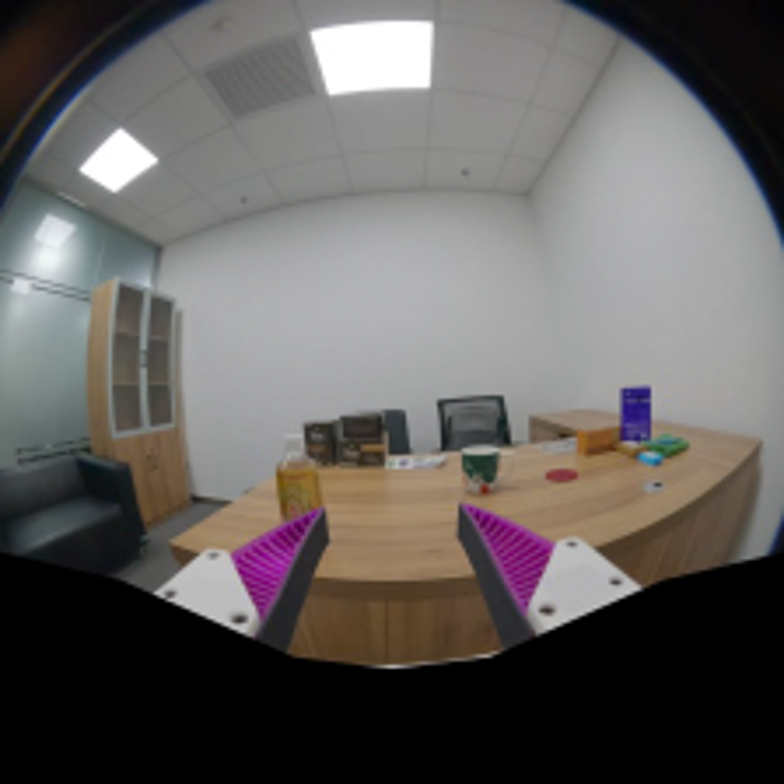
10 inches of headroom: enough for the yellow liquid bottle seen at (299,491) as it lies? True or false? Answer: true
